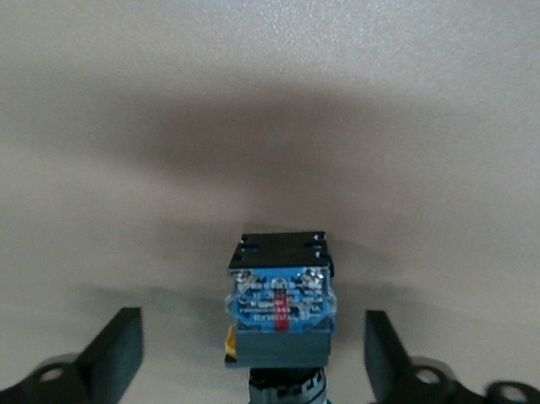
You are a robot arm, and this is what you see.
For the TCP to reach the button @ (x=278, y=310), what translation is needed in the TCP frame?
Right by 0.9 cm, up by 1.9 cm, back by 2.9 cm.
